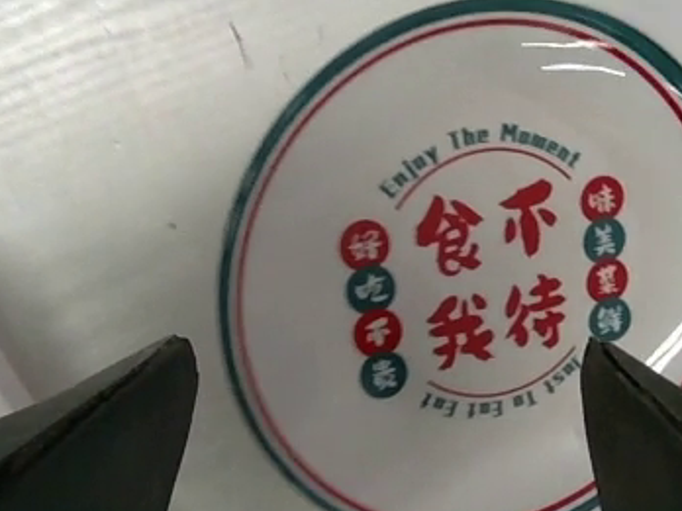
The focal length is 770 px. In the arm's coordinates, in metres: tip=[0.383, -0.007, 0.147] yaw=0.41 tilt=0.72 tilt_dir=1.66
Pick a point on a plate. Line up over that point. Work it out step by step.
Plate: at (500, 185)
Spot straight below the gripper: (302, 243)
Error right in the image ≈ 0.076 m
Error up in the image ≈ 0.020 m
Image right, in the arm's axes = (cos(yaw), sin(yaw)) = (cos(0.41), sin(0.41)) = (0.917, 0.399)
Image up, in the arm's axes = (-sin(yaw), cos(yaw)) = (-0.399, 0.917)
Move = error right × image right + error up × image up = 0.076 × (0.917, 0.399) + 0.020 × (-0.399, 0.917) = (0.062, 0.049) m
New position = tip + move = (0.383, -0.007) + (0.062, 0.049) = (0.445, 0.042) m
Distance to move = √(0.062² + 0.049²) = 0.079 m
Lined up to begin with (within 0.02 m)? 0.079 ≥ 0.02, so no
